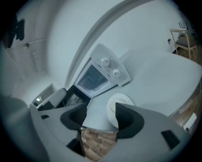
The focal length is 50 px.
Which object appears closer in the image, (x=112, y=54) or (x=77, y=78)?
(x=112, y=54)

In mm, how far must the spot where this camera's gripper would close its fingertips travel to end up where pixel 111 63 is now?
174

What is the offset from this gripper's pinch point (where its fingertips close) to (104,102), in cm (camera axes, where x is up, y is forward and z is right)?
(-9.7, 19.4, 3.0)

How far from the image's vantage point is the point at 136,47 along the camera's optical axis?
647mm

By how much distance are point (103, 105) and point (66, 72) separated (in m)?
1.470

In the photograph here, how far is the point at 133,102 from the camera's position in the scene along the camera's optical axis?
0.163 meters

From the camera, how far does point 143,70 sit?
0.719 feet

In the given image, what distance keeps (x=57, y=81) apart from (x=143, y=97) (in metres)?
2.645

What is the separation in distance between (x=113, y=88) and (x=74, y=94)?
341mm

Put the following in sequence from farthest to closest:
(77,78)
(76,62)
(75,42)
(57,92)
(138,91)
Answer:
(76,62) → (75,42) → (77,78) → (138,91) → (57,92)

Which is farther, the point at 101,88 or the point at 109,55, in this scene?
the point at 101,88

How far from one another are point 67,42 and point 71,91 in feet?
3.554

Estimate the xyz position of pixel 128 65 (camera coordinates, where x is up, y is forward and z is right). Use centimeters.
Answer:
(12.9, 38.1, 24.7)

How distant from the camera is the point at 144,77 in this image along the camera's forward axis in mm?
189

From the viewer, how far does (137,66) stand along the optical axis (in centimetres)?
27.9

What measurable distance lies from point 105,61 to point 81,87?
0.360m

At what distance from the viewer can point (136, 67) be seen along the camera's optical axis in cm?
28.2

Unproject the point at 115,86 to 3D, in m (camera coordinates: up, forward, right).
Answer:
(-0.043, 0.346, 0.104)

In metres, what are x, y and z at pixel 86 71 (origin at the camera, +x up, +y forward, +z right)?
(0.060, 0.313, -0.102)

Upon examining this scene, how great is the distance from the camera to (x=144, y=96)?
14.0cm

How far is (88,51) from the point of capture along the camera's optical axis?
2.984ft

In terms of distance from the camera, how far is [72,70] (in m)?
1.329

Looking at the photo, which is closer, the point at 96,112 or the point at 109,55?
the point at 109,55

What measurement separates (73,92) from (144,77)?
1.716 feet

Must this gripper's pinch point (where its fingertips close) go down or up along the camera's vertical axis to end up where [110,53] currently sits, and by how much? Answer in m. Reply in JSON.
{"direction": "up", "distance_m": 0.167}

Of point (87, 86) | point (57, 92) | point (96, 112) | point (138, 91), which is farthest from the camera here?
point (87, 86)

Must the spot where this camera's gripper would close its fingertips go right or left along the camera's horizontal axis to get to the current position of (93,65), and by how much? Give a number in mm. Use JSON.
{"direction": "left", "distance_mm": 43}
